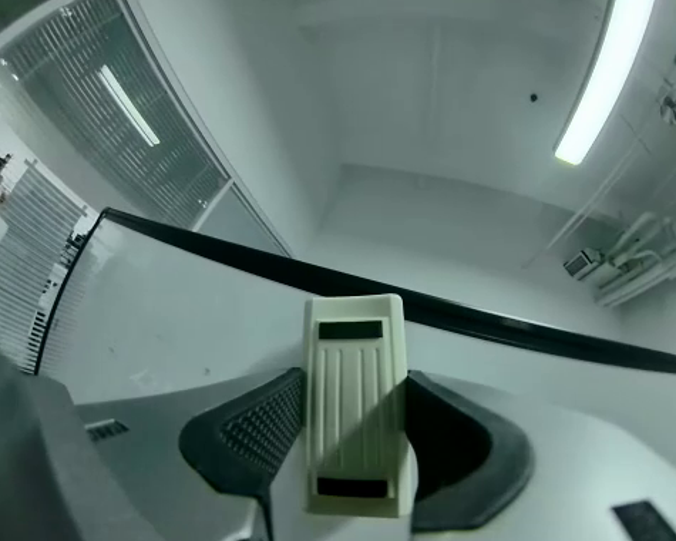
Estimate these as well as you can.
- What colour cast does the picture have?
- A cool, greenish tint
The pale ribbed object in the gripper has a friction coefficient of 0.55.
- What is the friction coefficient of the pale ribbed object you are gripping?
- The pale ribbed object has a friction coefficient of 0.55.
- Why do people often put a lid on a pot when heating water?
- A lid traps heat and steam, so the water boils faster and uses less energy.
- Along the viewing direction, how far away is the spot at (x=356, y=348) (meters)?
- around 0.10 m
- Quick one: depth of pixel (x=249, y=242) (meters)?
- around 1.62 m
- Please determine whether pixel (x=289, y=432) is closer to the camera than pixel (x=340, y=147). Reply YES or NO.
- YES
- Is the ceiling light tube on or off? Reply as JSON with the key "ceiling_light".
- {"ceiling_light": "on"}
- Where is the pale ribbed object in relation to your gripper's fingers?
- The pale ribbed object is between your two dark gripper fingers.
- How far back from the lens is pixel (x=458, y=272) (meters)?
- around 1.98 m
